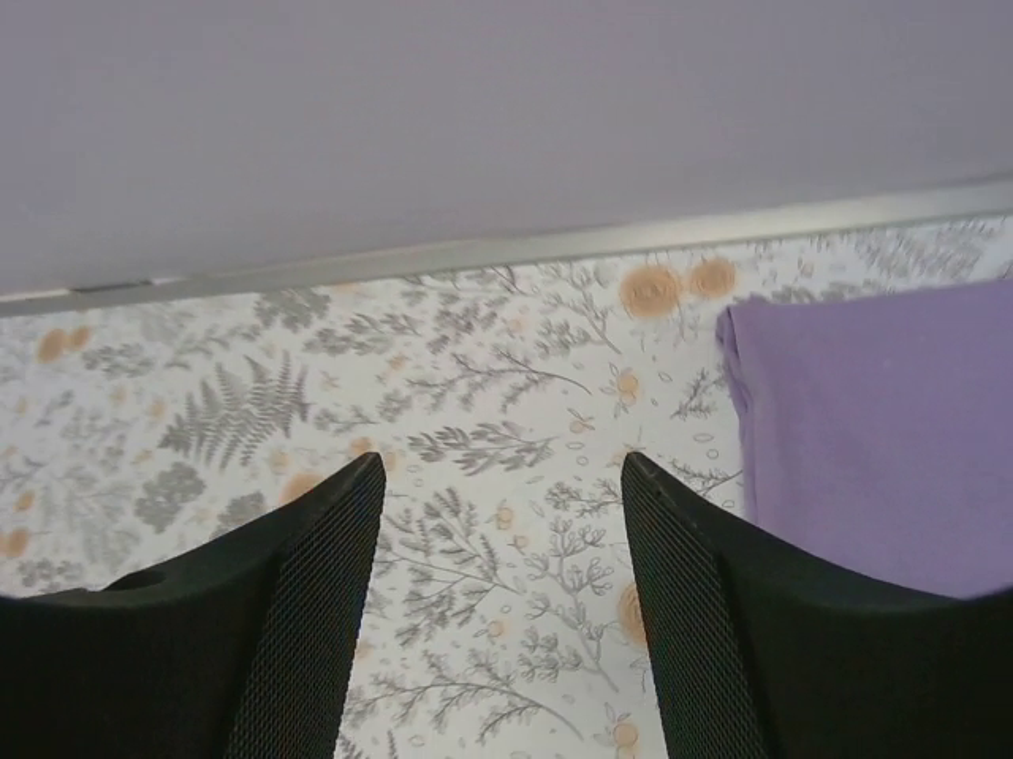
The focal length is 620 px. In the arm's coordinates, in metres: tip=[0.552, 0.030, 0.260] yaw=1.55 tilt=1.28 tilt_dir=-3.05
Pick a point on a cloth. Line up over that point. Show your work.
Cloth: at (874, 404)
Where the gripper would land: (654, 566)
Error right in the picture: about 0.127 m
Error up in the picture: about 0.080 m
Picture right, in the arm's axes = (cos(yaw), sin(yaw)) = (cos(1.55), sin(1.55)) = (0.021, 1.000)
Picture up, in the arm's axes = (-sin(yaw), cos(yaw)) = (-1.000, 0.021)
Move = error right * picture right + error up * picture up = 0.127 * (0.021, 1.000) + 0.080 * (-1.000, 0.021) = (-0.077, 0.129) m
Goal = tip + move = (0.552, 0.030) + (-0.077, 0.129) = (0.475, 0.159) m
Distance to move = sqrt((-0.077)^2 + 0.129^2) = 0.150 m
Lined up to begin with (within 0.02 m)? 0.150 >= 0.02, so no
